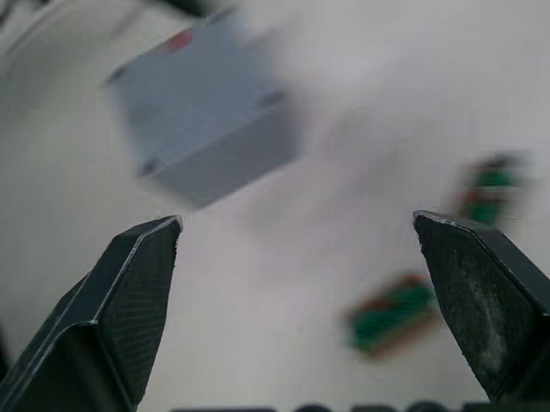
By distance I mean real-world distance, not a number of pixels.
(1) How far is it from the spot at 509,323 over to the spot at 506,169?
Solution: 14.2 cm
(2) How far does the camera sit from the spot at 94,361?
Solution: 5.8 cm
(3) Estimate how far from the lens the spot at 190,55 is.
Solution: 16.9 cm
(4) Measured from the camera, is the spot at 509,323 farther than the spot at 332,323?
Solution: no
